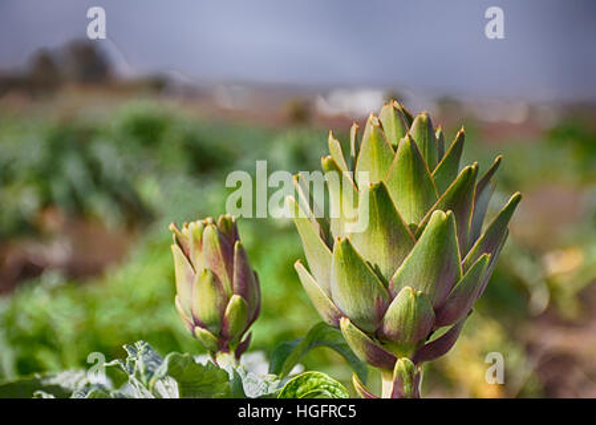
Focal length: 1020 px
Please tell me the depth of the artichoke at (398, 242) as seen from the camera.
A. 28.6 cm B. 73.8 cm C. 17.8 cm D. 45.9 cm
D.
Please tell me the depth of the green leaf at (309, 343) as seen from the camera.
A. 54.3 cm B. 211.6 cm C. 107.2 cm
A.
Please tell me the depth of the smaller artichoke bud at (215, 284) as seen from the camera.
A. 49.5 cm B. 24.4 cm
A.
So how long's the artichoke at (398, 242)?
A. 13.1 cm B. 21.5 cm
A.
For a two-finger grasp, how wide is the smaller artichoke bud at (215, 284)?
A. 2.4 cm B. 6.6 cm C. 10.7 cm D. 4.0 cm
D.
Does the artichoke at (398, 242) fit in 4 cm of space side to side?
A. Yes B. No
B.
